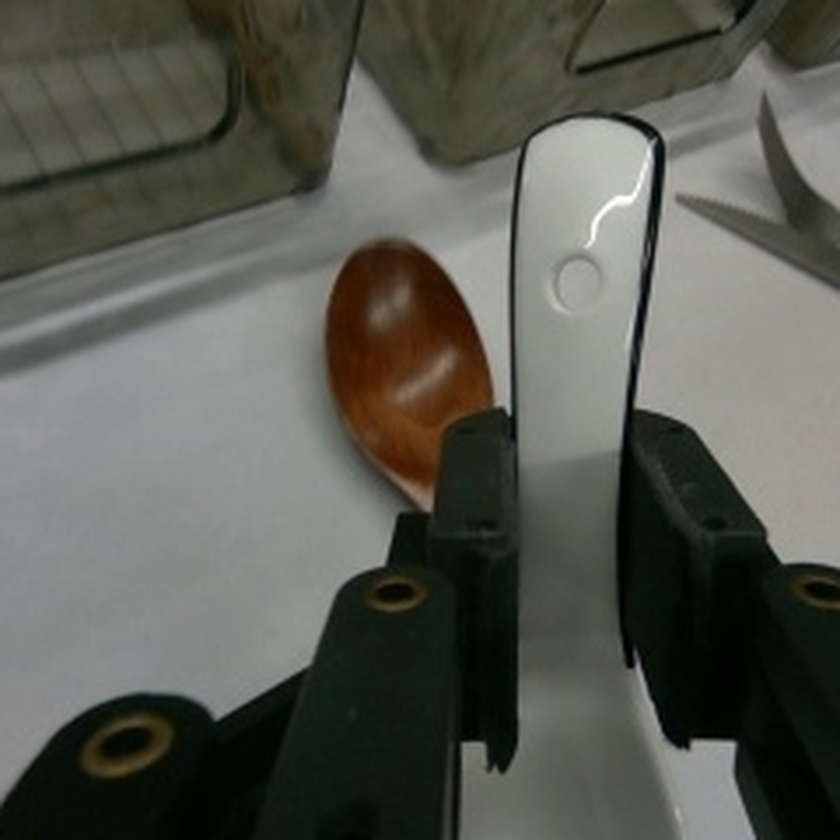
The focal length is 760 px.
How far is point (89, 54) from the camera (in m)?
0.137
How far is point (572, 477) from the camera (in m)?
0.090
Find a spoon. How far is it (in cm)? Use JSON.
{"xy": [404, 351], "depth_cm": 19.0}
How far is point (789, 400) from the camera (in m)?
0.244
